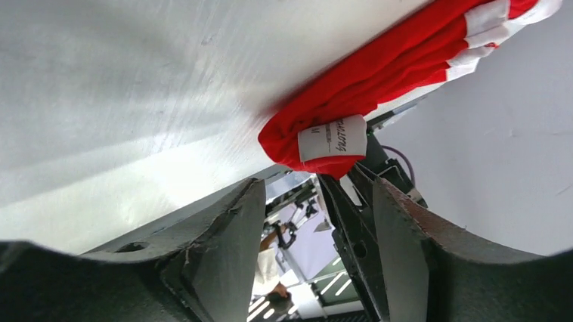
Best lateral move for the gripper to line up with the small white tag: right.
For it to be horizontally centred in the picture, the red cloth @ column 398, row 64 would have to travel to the left.
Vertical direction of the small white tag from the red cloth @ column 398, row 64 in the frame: down
